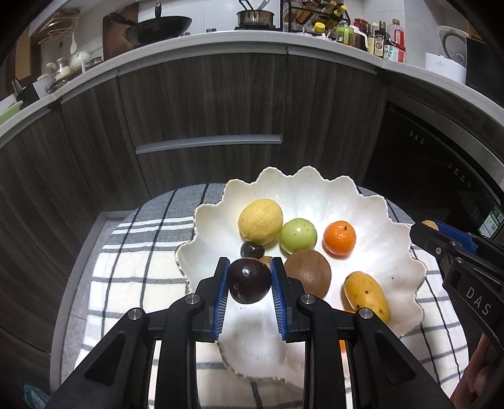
Which is closer to the camera if you compare the dark purple fruit located at (x=249, y=281) and the lemon?
the dark purple fruit
Estimate the camera's range to the green fruit located at (x=298, y=236).
8.7 inches
The white scalloped bowl or the kiwi: which one is nearer the camera?
the kiwi
narrower than 4 inches, the lemon? True or false?
true
Which of the two, the mango or the small dark fruit located at (x=252, y=251), is further from the camera?
the small dark fruit
